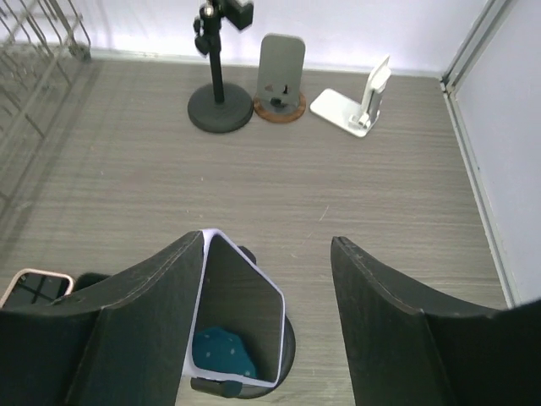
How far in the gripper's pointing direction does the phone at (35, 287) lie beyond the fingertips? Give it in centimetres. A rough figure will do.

10

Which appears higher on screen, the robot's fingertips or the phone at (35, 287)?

the robot's fingertips

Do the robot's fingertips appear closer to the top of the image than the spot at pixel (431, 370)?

yes

